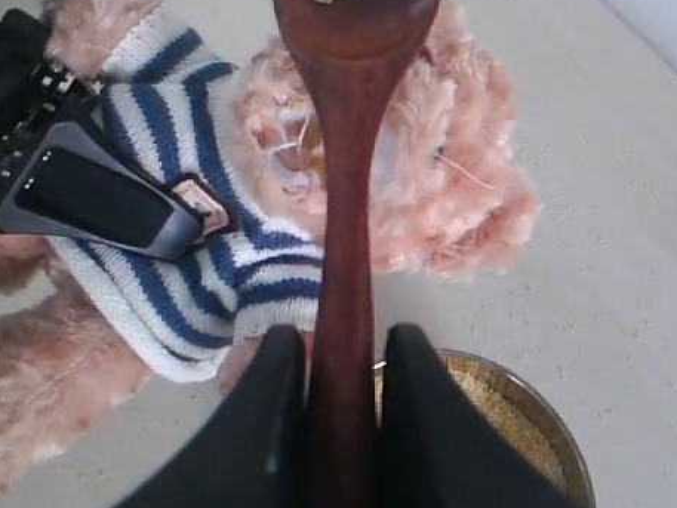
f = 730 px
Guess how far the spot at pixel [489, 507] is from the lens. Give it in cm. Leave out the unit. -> 7.2
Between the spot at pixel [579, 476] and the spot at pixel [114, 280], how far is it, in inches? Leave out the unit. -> 9.0
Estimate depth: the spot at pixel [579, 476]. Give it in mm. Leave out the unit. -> 353
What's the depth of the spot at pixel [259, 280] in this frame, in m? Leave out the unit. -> 0.281
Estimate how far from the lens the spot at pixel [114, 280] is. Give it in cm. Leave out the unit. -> 27.7
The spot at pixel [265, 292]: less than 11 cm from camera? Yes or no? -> No.
